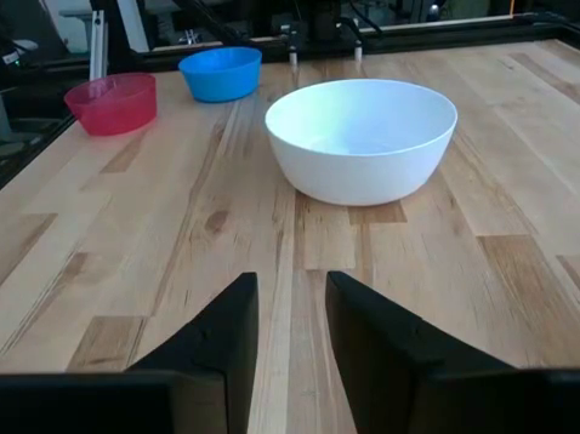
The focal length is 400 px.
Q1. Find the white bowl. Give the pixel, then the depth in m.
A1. <363, 137>, 0.398 metres

